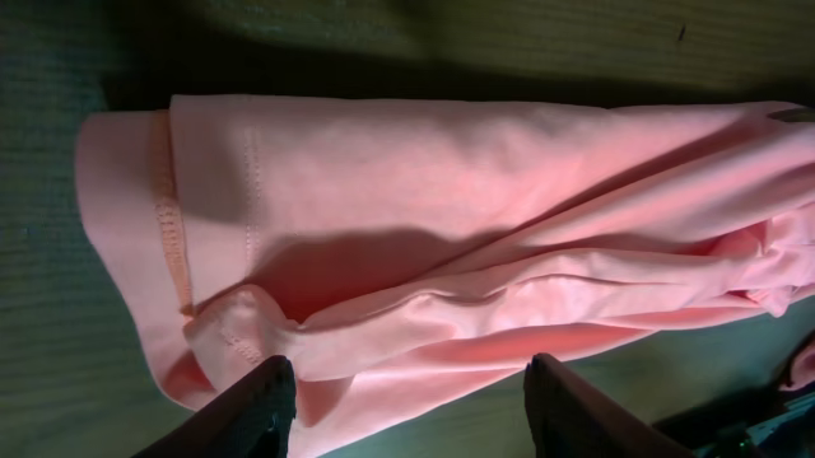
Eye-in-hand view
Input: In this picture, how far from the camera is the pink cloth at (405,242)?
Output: 14.2cm
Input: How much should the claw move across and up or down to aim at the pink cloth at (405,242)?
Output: 0.1cm left and 0.6cm up
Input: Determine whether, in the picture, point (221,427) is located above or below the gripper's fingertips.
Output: below
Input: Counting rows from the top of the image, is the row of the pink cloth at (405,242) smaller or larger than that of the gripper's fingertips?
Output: smaller
